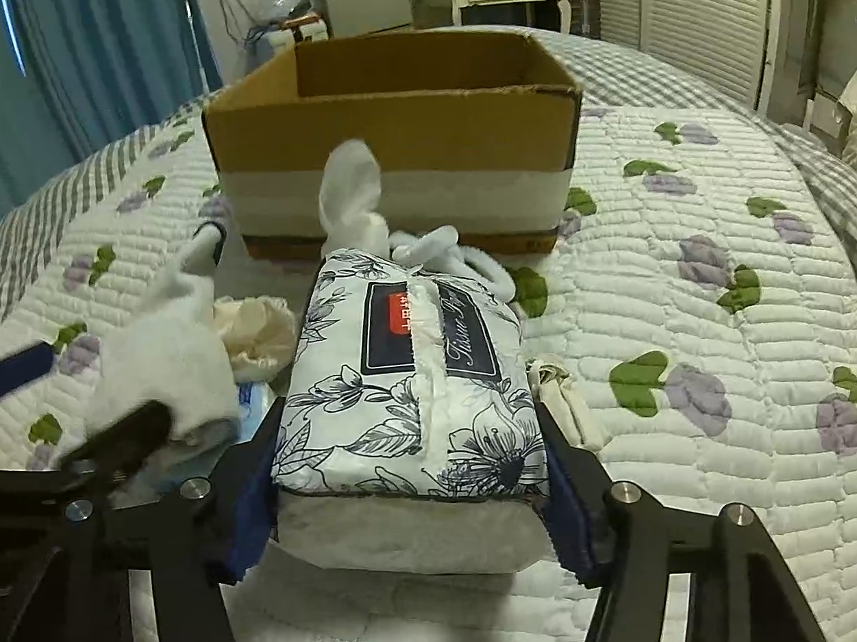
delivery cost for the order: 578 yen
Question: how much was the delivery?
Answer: the delivery cost 578 yen.

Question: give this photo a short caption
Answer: gripper holding a floral package over a bed

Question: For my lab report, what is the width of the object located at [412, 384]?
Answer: Approximately 62 mm

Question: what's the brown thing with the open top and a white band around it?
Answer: it's an open cardboard box.

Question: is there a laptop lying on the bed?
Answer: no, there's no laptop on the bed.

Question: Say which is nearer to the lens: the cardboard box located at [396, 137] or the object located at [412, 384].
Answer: The object located at [412, 384]

